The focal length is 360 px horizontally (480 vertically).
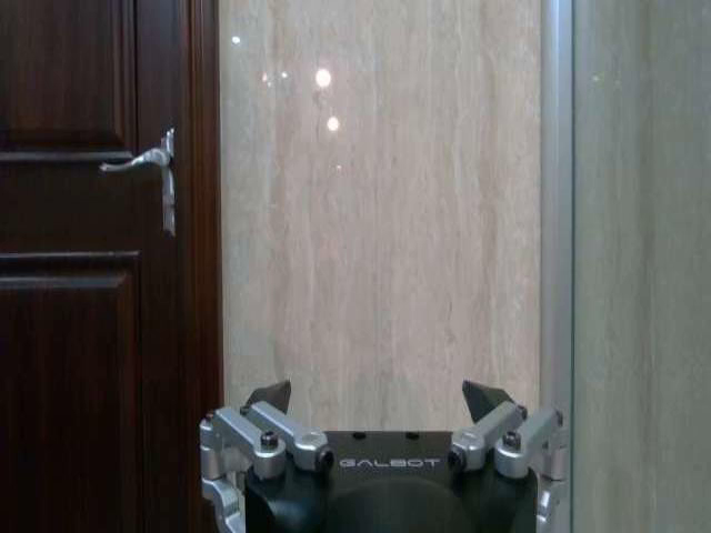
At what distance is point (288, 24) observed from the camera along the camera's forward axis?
0.57 metres

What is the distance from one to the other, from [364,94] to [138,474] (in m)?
0.67

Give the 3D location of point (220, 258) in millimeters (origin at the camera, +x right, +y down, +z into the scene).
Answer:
(-217, -15, 557)

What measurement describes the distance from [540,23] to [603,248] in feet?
0.97

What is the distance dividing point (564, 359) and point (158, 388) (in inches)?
27.91

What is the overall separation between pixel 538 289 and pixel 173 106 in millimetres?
693

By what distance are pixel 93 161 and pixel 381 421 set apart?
0.63 metres

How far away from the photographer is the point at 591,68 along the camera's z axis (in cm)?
56.0

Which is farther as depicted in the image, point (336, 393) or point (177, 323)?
point (177, 323)

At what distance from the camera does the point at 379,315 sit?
581 millimetres

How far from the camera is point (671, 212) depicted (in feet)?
1.95

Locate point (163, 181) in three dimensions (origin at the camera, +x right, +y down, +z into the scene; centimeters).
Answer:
(-35.8, -12.3, 65.2)

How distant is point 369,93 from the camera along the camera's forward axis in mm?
576

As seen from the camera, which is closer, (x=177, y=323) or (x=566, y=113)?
(x=566, y=113)

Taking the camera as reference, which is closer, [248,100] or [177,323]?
[248,100]

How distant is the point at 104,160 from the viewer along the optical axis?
661mm

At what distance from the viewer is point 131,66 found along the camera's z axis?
661mm

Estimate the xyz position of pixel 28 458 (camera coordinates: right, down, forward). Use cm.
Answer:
(-62.0, 26.3, 66.6)

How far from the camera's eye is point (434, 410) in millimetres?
585

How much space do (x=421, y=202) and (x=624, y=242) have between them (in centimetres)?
34.2

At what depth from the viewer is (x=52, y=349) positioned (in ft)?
2.18
